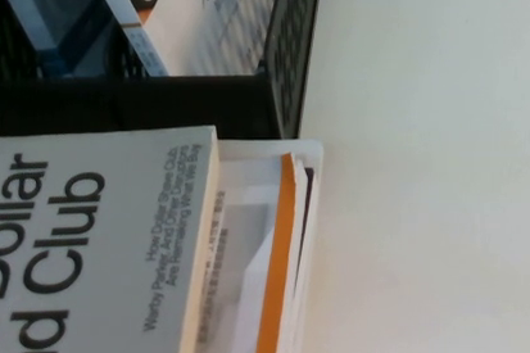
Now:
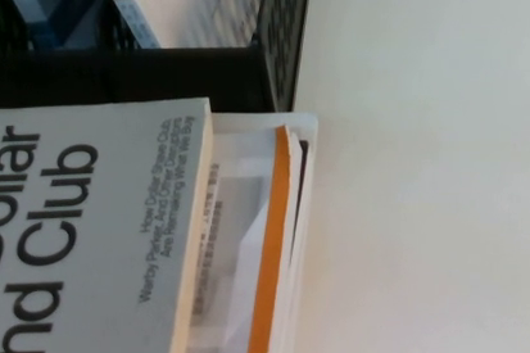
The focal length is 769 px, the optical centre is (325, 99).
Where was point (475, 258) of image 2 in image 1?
[480, 287]
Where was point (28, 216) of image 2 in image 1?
[35, 244]
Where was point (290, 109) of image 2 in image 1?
[296, 136]
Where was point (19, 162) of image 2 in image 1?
[27, 190]
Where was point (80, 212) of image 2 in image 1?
[86, 240]
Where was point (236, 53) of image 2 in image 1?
[243, 81]
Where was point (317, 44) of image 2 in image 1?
[323, 71]
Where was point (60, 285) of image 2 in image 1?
[66, 313]
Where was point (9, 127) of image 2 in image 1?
[17, 155]
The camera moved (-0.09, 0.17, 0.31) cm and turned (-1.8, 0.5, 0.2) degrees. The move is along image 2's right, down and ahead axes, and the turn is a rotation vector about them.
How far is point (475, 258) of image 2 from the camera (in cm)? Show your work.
Same point in image 1: (480, 287)
Lens distortion: small
Without the rotation = (480, 287) rotated by (1.8, -0.5, -0.2) degrees = (473, 261)
Parallax in y = 261 - 258 = 3 px, too small to triangulate
Depth: about 39.7 cm
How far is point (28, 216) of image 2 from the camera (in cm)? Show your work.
Same point in image 1: (35, 244)
Lens distortion: small
Without the rotation = (35, 244) rotated by (1.8, -0.5, -0.2) degrees = (29, 221)
Parallax in y = 221 - 216 = 5 px, too small to triangulate
Depth: about 31.0 cm
